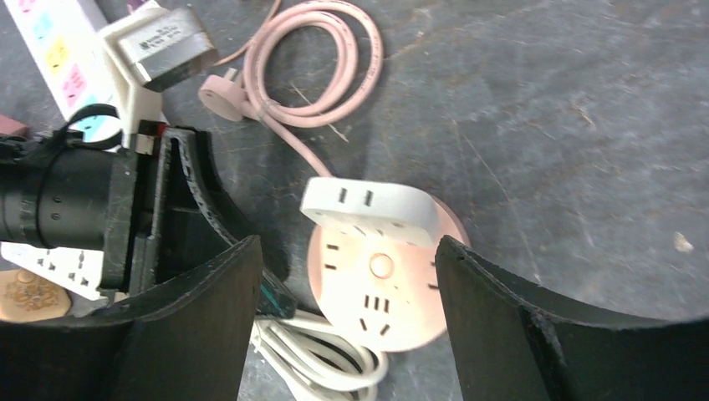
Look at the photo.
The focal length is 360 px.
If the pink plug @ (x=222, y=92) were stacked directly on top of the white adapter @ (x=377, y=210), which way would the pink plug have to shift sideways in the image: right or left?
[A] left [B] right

B

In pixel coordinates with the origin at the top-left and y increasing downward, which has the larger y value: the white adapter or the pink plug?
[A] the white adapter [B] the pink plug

A

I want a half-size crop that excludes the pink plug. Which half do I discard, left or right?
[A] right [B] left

B

